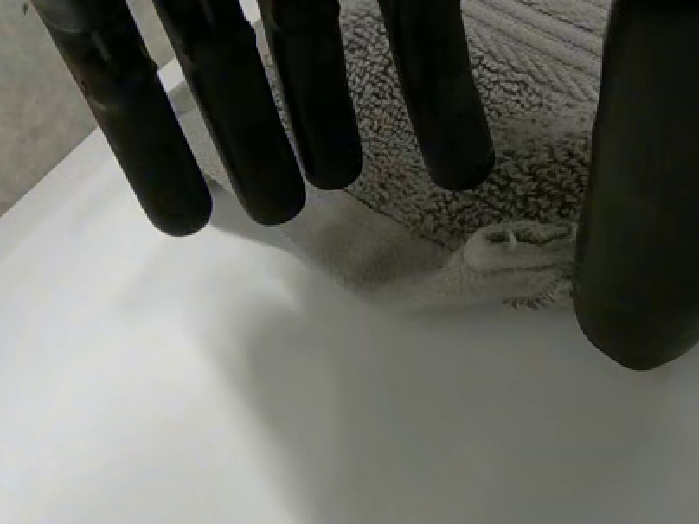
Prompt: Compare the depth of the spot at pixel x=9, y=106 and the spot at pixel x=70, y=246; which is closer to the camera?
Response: The spot at pixel x=70, y=246.

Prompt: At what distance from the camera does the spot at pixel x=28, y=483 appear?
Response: 27.8 cm.

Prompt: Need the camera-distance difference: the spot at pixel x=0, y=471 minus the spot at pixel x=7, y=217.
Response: -27.8 cm.

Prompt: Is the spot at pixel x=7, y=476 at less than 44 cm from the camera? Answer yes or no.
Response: Yes.

